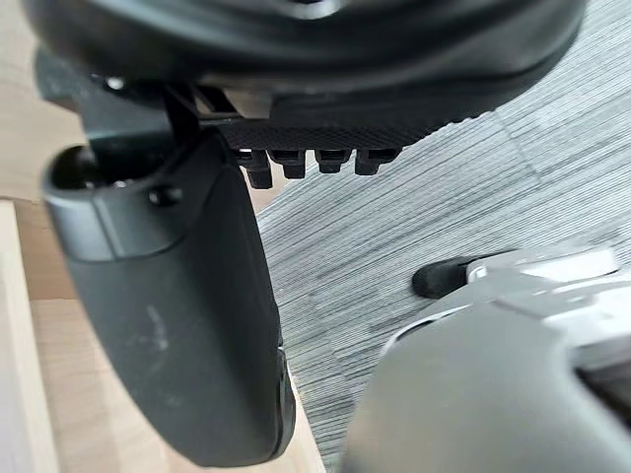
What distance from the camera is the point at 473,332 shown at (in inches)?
3.59

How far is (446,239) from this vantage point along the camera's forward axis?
1.845 ft

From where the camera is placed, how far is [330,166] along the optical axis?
0.112m

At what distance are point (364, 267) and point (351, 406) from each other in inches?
10.98

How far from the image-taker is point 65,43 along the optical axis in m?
0.040

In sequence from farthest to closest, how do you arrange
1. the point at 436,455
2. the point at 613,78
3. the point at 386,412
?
the point at 613,78 → the point at 386,412 → the point at 436,455

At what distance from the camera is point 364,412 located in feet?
0.307

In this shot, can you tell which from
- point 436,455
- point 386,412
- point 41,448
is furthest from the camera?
point 41,448

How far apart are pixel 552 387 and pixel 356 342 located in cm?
57.1

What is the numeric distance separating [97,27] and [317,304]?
24.81 inches

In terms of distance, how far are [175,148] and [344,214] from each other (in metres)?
0.599

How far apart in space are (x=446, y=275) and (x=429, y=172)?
0.674 feet

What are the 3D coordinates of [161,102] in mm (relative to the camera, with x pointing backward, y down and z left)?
(-48, -22, 26)

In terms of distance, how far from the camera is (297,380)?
644 mm

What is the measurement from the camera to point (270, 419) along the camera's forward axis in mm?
83

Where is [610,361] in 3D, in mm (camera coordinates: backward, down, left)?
(-64, 27, -63)

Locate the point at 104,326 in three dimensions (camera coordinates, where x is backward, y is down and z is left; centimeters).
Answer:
(-5.5, 1.6, 4.0)

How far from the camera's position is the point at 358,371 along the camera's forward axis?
598mm

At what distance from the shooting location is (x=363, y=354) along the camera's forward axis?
0.597 metres

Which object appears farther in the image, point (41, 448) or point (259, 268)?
point (41, 448)

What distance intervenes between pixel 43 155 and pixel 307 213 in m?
0.448

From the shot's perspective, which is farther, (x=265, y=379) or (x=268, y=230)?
(x=268, y=230)

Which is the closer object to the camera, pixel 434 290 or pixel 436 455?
pixel 436 455
